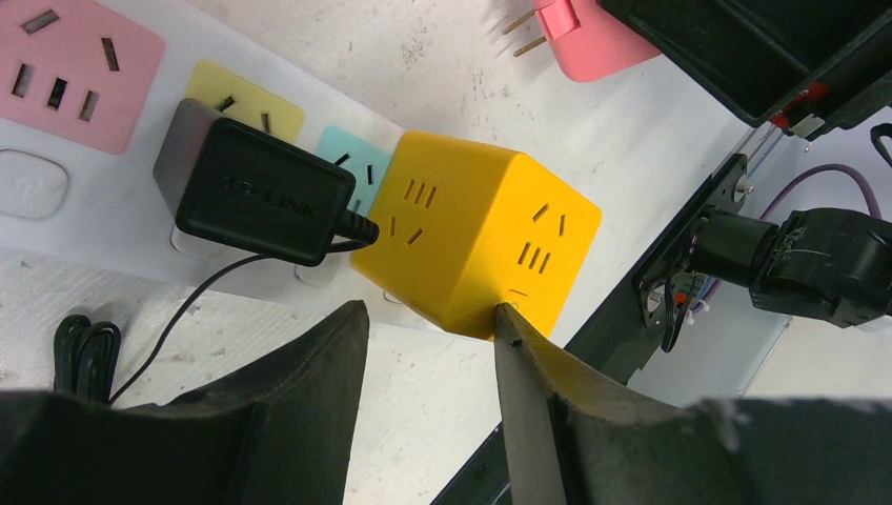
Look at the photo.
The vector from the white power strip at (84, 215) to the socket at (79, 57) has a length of 4.0 centimetres.
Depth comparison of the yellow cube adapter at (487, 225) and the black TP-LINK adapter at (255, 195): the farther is the yellow cube adapter.
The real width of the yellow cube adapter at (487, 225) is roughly 5.6 centimetres.
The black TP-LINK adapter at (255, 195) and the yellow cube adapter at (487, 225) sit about 6.5 centimetres from each other.
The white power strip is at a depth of 12.0 centimetres.
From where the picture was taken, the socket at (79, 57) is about 11.0 centimetres away.
